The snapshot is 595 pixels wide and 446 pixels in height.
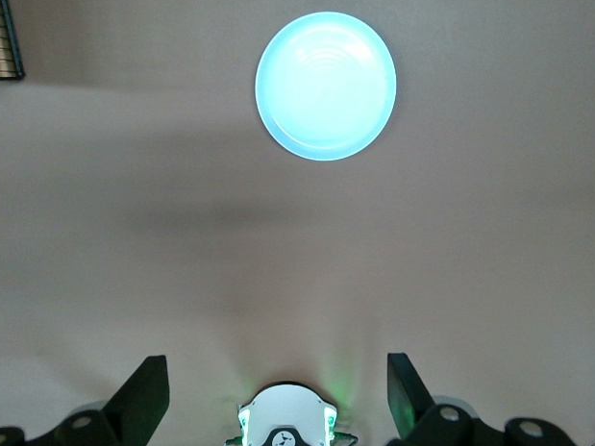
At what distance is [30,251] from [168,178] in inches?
10.42

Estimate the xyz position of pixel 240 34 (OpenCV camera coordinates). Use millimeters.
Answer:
(-72, -241, 475)

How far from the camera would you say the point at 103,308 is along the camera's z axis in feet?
2.06

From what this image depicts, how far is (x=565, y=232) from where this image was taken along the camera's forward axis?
0.57m

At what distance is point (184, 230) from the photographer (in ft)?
1.89

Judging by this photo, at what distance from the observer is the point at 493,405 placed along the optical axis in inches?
27.68

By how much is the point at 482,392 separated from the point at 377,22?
0.67 meters

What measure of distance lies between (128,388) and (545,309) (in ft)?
2.29

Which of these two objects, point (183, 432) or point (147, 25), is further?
point (183, 432)

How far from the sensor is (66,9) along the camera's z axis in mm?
466

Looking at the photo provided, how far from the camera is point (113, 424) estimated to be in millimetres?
111

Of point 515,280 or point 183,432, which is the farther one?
point 183,432

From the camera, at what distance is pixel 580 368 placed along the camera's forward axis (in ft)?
2.19

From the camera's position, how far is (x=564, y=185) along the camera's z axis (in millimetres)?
542

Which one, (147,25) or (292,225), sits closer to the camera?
(147,25)

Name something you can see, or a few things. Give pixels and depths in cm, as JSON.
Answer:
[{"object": "plate", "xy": [326, 86], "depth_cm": 49.6}]

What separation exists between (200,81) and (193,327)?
1.312ft

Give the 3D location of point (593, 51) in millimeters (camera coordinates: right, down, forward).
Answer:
(384, -223, 475)
